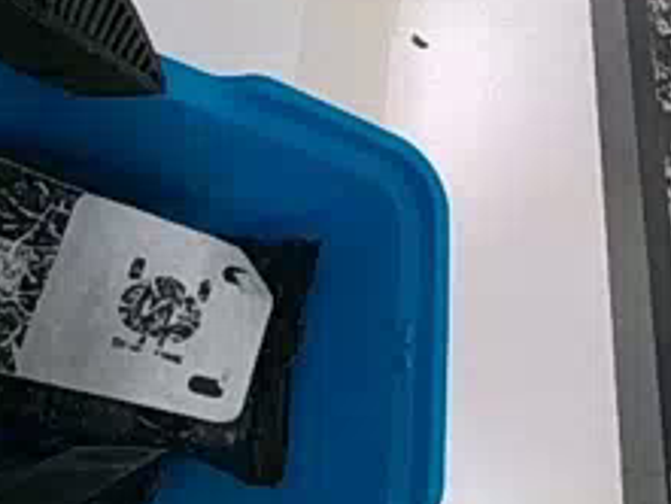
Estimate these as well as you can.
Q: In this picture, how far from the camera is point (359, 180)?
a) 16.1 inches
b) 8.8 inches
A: b)
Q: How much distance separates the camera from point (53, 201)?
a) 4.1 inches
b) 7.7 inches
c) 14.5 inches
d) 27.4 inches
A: b)
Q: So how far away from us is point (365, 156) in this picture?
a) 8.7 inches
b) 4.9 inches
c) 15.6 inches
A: a)
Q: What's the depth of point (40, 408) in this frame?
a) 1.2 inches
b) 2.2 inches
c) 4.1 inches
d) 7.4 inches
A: d)
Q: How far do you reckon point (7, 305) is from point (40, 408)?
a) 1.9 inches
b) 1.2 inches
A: b)
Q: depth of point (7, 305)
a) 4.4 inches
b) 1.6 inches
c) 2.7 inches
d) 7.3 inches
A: d)
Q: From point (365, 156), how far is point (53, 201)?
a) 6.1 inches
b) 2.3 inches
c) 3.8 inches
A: c)
